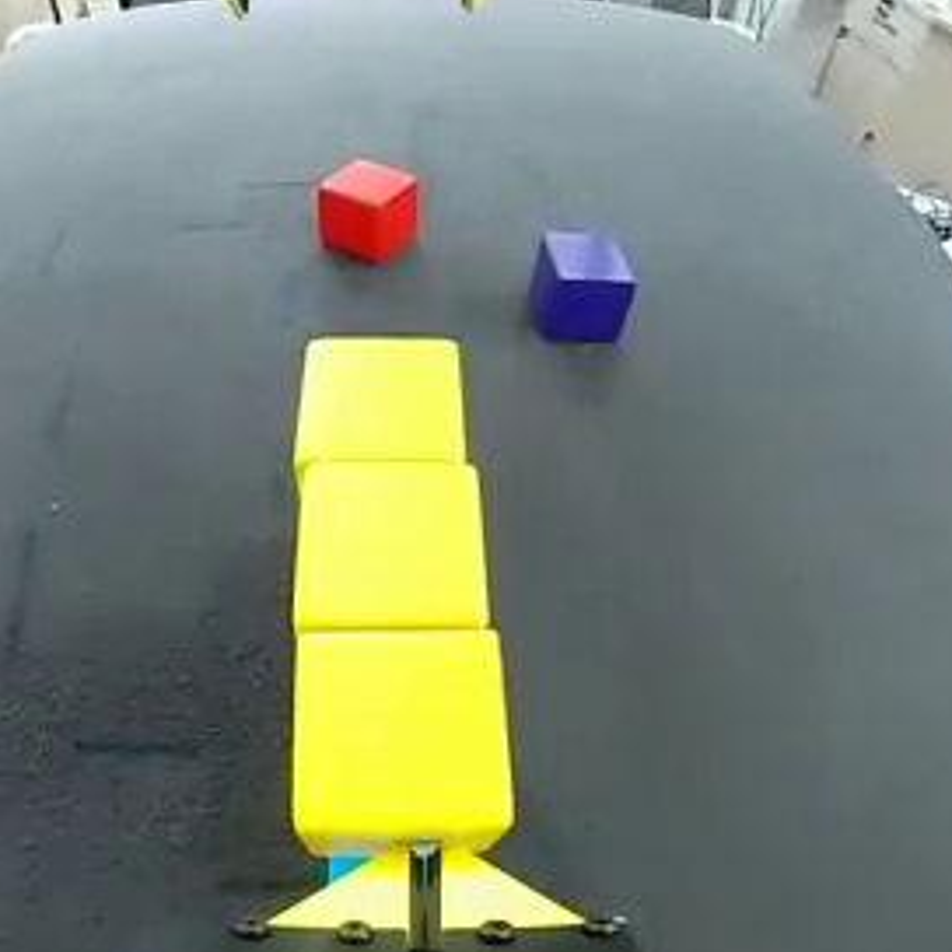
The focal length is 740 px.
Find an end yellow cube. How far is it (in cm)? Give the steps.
Pixel: (383, 400)
Edge pixels: (299, 409), (463, 409)
Span in the image = 463 - 299 = 164 px
True span ≈ 3.0 cm
Depth = focal length × true span / span in the image = 740 × 3.0 / 164 = 13.5 cm
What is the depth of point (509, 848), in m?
0.181
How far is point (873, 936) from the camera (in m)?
0.167
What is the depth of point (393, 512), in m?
0.121
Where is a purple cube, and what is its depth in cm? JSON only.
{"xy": [586, 285], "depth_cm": 24.8}
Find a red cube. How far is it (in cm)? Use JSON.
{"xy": [369, 204], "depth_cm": 26.4}
